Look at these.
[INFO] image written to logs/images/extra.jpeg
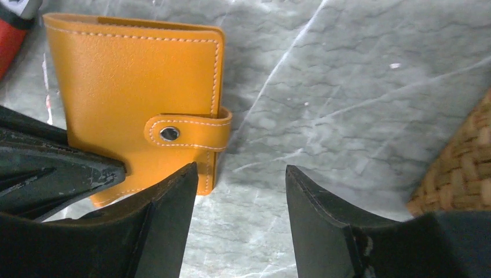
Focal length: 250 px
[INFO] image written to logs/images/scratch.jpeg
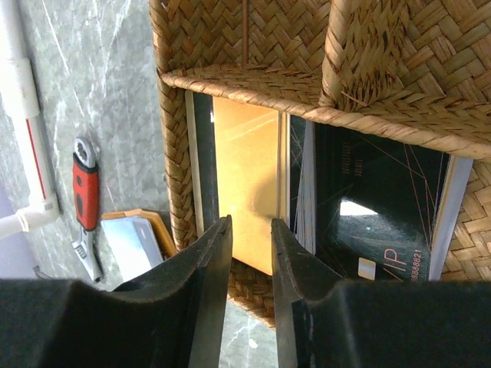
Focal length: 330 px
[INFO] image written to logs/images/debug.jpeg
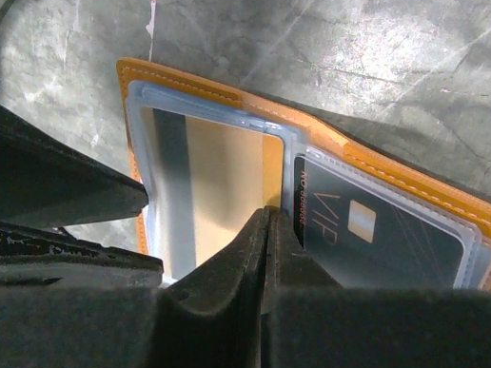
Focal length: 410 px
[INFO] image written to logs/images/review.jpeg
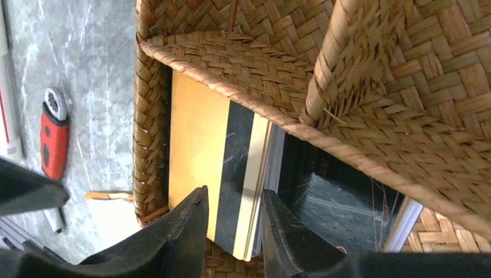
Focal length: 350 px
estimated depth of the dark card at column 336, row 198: 16 centimetres
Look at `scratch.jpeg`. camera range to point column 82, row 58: 31 centimetres
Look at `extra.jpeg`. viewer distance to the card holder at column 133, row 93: 11 centimetres
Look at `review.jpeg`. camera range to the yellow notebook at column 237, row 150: 15 centimetres
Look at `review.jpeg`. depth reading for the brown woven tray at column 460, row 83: 12 centimetres
